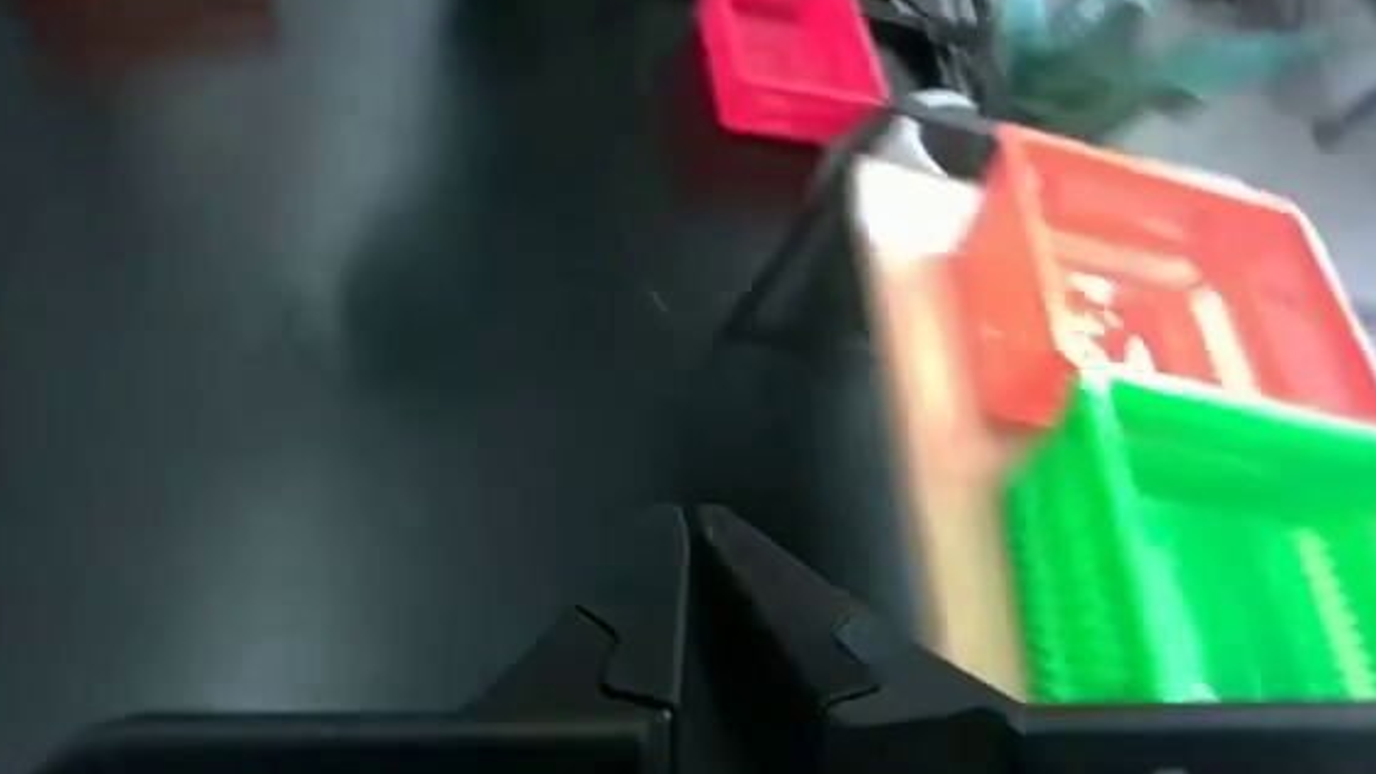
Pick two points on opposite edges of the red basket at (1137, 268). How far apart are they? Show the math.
Physical size ≈ 15.7 cm
Opposite edges: (951, 275), (1333, 275)
Apparent size = 1333 - 951 = 382 px
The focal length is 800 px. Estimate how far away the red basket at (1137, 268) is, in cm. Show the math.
Distance = focal length · physical size / apparent size = 800 · 15.7 / 382 = 32.9 cm
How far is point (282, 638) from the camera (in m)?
0.33
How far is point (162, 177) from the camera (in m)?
0.41
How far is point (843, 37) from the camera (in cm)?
57.9
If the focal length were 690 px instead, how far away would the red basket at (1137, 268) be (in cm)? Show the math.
Distance = focal length · physical size / apparent size = 690 · 15.7 / 382 = 28.4 cm
